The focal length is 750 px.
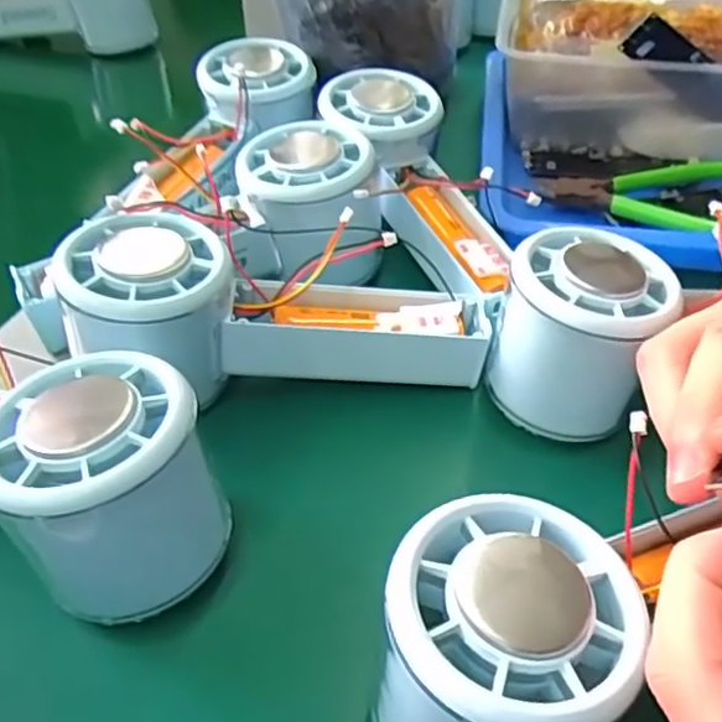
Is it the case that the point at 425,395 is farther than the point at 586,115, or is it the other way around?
the point at 586,115

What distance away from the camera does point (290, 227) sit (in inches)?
12.27

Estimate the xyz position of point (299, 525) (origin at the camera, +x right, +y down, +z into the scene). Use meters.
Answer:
(-0.020, 0.055, 0.252)

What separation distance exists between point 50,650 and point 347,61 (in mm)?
295

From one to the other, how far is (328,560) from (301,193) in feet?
0.46

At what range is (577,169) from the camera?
1.345ft

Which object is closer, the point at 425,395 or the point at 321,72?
the point at 425,395

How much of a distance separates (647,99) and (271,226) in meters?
0.22

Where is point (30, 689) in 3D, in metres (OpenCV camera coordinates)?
(-0.091, 0.091, 0.214)

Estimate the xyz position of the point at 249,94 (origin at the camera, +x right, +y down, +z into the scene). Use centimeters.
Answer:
(-5.3, -12.8, 36.0)

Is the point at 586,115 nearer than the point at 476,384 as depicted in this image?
No

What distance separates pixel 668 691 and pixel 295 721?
0.344 feet

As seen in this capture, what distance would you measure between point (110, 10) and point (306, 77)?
267 millimetres

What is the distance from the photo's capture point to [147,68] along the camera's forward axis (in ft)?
1.96

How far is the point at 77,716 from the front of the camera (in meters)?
0.21

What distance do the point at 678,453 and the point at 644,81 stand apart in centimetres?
26.7

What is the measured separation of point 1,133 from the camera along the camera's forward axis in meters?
0.76

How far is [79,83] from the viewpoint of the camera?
602mm

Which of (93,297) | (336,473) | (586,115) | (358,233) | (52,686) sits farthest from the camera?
(586,115)

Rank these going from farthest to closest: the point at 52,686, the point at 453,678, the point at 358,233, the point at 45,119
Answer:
the point at 45,119, the point at 358,233, the point at 52,686, the point at 453,678

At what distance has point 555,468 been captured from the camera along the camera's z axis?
26.5 cm

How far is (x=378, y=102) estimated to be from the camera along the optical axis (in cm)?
35.8

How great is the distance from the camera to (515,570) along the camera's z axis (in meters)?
0.17
